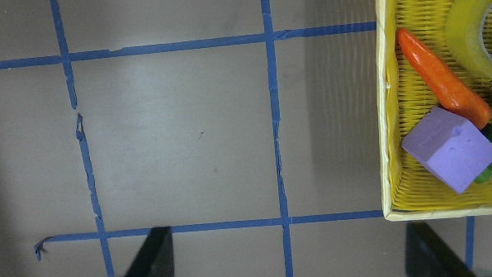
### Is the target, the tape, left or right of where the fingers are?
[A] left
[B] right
[B]

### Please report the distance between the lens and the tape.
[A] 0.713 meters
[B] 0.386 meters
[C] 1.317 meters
[B]

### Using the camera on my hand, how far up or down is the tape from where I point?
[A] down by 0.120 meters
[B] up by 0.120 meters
[B]

